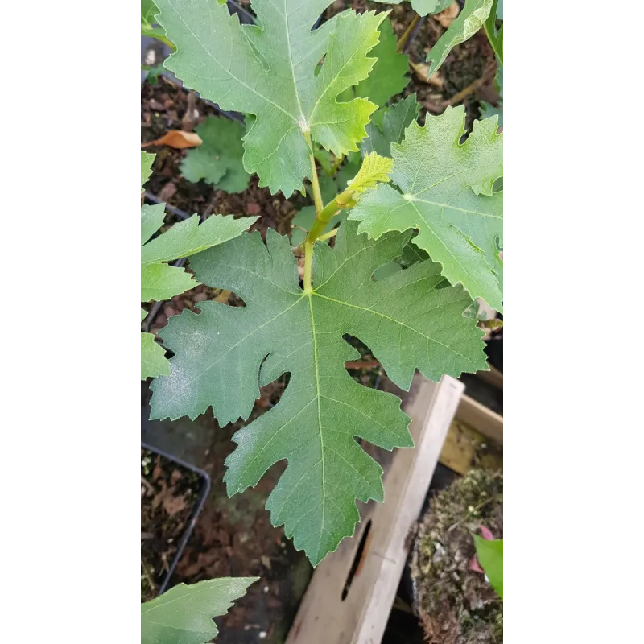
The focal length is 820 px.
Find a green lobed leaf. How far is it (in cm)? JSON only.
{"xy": [312, 369], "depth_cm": 43.3}
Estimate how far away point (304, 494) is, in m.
0.420
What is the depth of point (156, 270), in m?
0.392
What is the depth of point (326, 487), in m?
0.420
